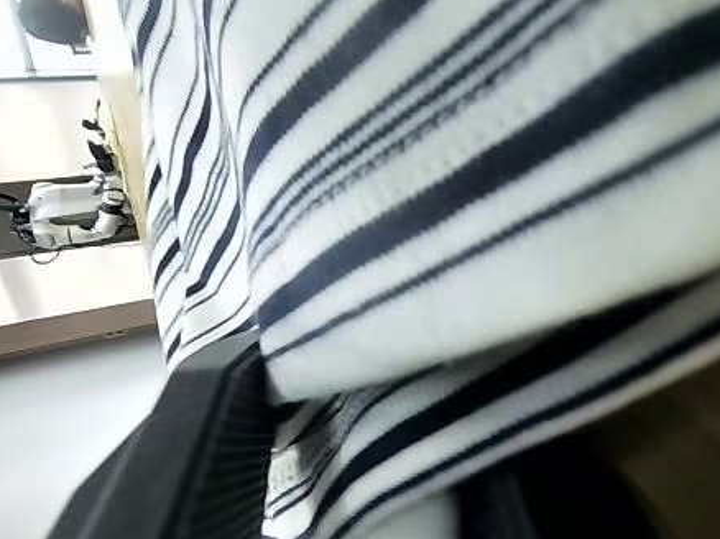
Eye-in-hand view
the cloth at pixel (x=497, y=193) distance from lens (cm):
5.5
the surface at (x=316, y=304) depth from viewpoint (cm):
6.8
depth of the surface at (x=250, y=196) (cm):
8.2
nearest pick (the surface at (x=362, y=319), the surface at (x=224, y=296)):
surface at (x=362, y=319)
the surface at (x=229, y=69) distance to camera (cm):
8.3
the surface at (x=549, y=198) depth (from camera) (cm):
5.2
